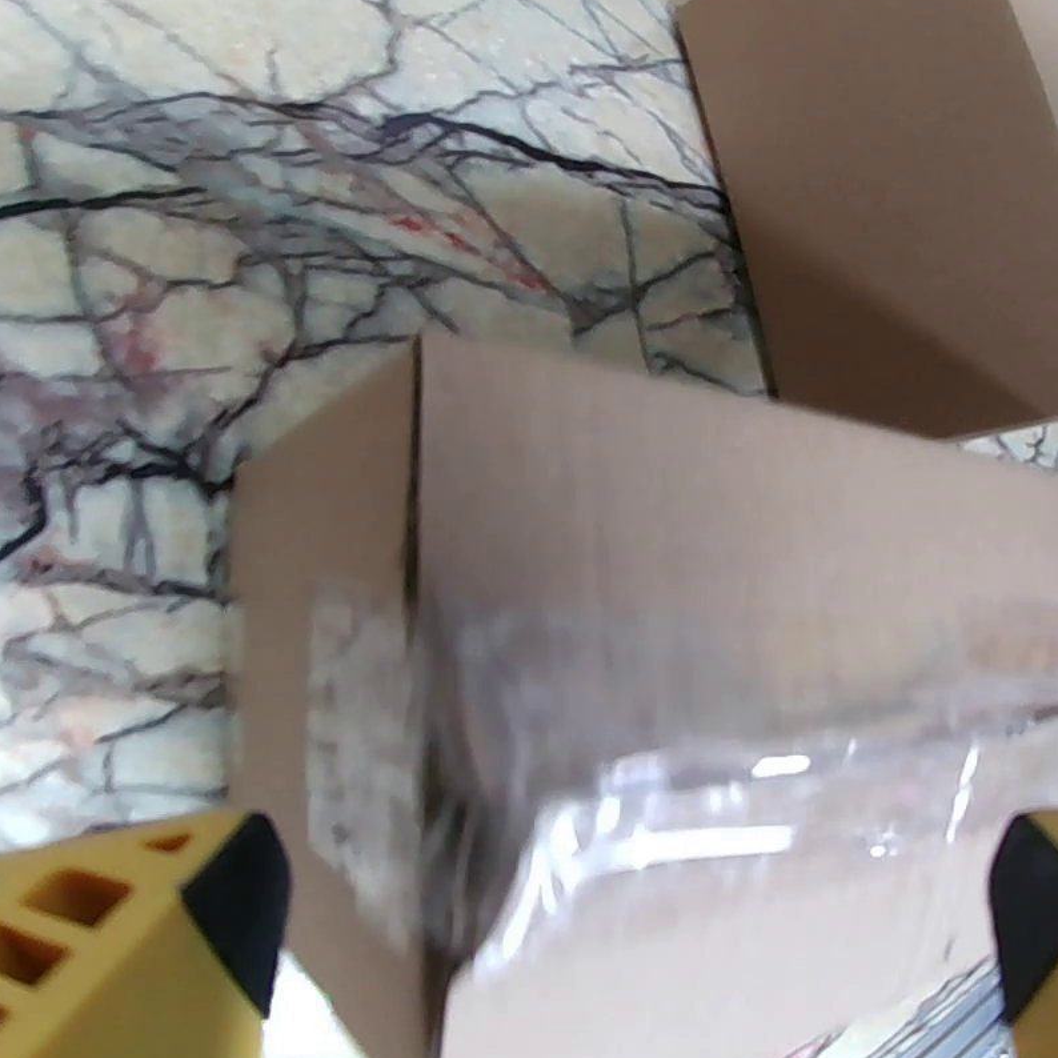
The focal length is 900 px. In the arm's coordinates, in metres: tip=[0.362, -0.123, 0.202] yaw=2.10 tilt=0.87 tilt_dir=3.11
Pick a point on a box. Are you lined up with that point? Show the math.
Box: pixel (954, 223)
Where the gripper would land if it went straight down: (489, 802)
Error right in the image ≈ 0.203 m
Error up in the image ≈ 0.167 m
Image right, in the arm's axes = (cos(yaw), sin(yaw)) = (cos(2.10), sin(2.10)) = (-0.505, 0.863)
Image up, in the arm's axes = (-sin(yaw), cos(yaw)) = (-0.863, -0.505)
Move = error right * image right + error up * image up = 0.203 * (-0.505, 0.863) + 0.167 * (-0.863, -0.505) = (-0.247, 0.091) m
Goal = tip + move = (0.362, -0.123) + (-0.247, 0.091) = (0.115, -0.032) m
Length of the move = sqrt((-0.247)^2 + 0.091^2) = 0.263 m
Lined up (within 0.02 m)? 0.263 >= 0.02, so no
